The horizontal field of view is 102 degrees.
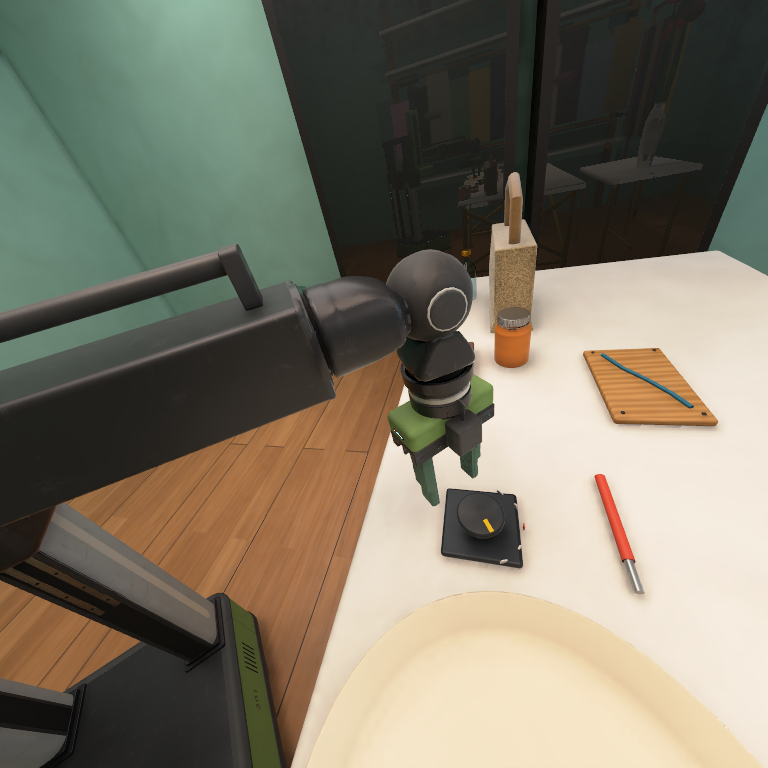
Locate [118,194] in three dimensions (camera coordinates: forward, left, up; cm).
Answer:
(257.2, 222.5, 158.8)

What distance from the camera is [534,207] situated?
5.505 feet

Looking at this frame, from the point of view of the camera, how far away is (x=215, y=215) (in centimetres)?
248.7

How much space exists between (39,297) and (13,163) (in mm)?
921

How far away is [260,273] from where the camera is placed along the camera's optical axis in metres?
2.724

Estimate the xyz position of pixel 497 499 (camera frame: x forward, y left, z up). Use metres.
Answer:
(0.459, -0.170, -0.173)

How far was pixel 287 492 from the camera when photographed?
59.27 inches

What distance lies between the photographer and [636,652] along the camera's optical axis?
0.888 ft

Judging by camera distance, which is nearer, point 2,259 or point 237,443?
point 237,443

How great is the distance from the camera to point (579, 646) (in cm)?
29.7

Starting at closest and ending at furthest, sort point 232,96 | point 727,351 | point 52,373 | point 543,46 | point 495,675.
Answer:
point 52,373 < point 495,675 < point 727,351 < point 543,46 < point 232,96

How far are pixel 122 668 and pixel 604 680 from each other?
3.797ft

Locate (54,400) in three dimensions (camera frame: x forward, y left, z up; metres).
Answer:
(0.169, 0.182, -0.009)

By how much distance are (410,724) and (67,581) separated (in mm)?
626

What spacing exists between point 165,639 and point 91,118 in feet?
11.117

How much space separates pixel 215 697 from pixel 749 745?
0.965 m

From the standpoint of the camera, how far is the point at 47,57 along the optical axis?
2073 mm

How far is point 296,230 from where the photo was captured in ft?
7.901

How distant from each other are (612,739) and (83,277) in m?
3.710

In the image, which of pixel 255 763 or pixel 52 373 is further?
pixel 255 763

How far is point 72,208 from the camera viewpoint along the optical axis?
247.4cm

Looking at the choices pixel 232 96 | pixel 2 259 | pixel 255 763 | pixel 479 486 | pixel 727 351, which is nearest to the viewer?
pixel 479 486

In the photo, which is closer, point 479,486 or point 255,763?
point 479,486
